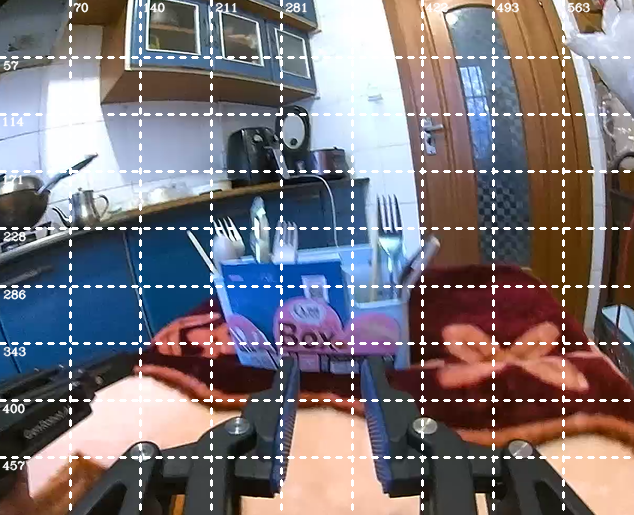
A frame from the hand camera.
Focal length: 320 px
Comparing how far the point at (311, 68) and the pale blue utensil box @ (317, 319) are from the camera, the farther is the point at (311, 68).
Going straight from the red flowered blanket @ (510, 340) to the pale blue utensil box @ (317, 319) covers eight inches.
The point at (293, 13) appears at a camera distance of fifty-three inches.
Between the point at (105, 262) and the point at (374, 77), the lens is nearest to the point at (105, 262).
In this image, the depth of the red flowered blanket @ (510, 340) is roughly twelve inches.
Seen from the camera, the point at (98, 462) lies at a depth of seven inches.
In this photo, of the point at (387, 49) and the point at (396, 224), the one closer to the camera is the point at (396, 224).
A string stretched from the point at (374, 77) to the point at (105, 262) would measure fifty-eight inches.
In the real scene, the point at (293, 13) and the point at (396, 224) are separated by sixty-five inches, point to point.
